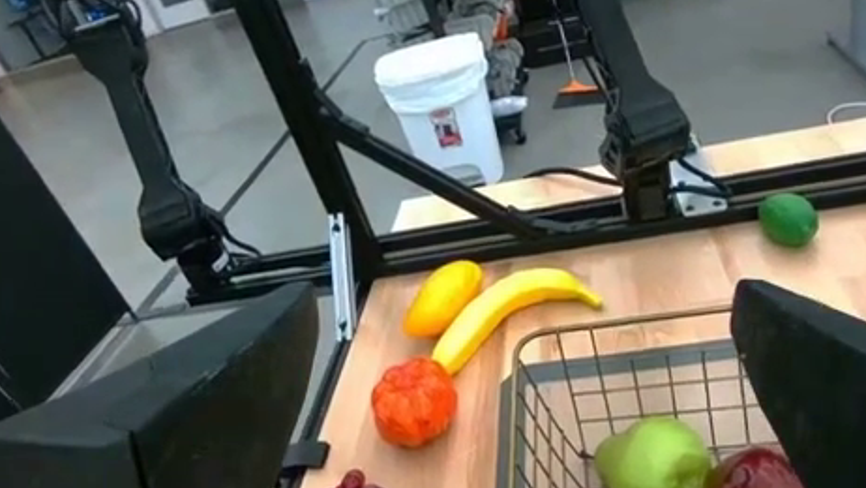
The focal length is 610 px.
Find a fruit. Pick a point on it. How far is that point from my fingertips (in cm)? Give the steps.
Where the fingertips would meet: at (523, 304), depth ≈ 10.9 cm
Fruit: at (531, 288), depth ≈ 64.9 cm
Forward = object depth − fingertip depth = 64.9 − 10.9 = 54.0 cm
Right of the fingertips ≈ 6.1 cm
Down from the fingertips ≈ 7.5 cm
Total distance = √(forward² + right² + down²) = √(54.0² + 6.1² + 7.5²) = 54.9 cm
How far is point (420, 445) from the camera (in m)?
0.55
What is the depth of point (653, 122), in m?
0.65
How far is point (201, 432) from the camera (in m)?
0.07
